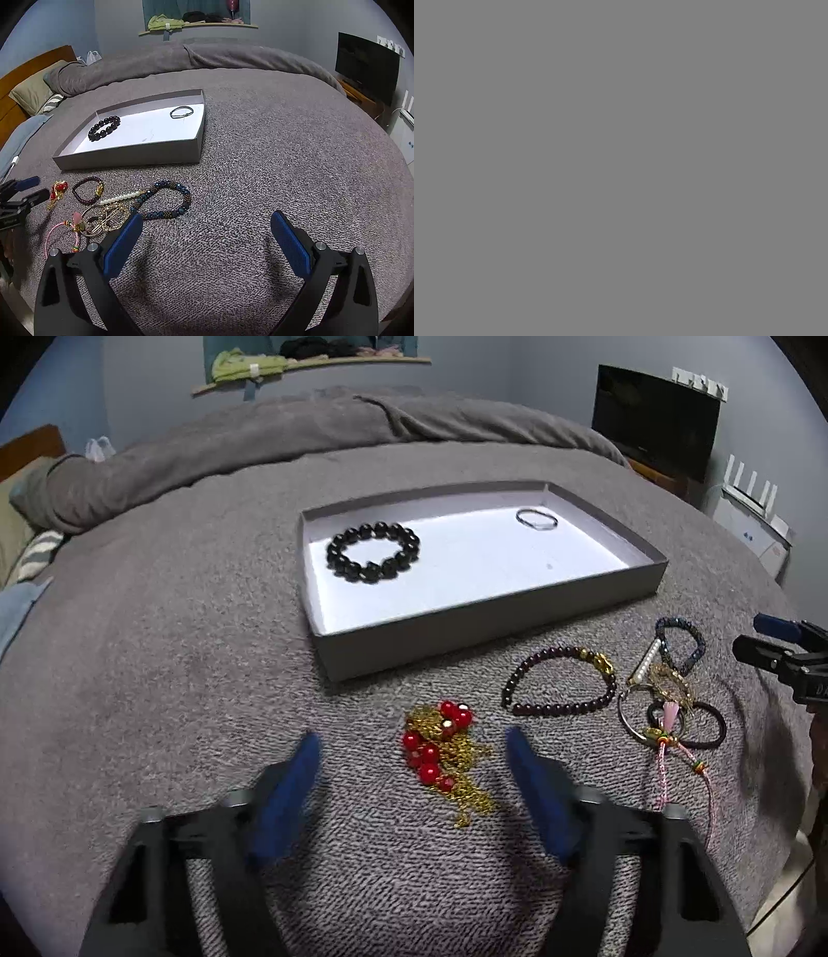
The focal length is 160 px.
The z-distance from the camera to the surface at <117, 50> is 1.562 metres.
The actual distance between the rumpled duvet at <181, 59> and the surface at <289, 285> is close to 0.808 metres.
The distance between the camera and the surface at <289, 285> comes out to 0.094 metres.
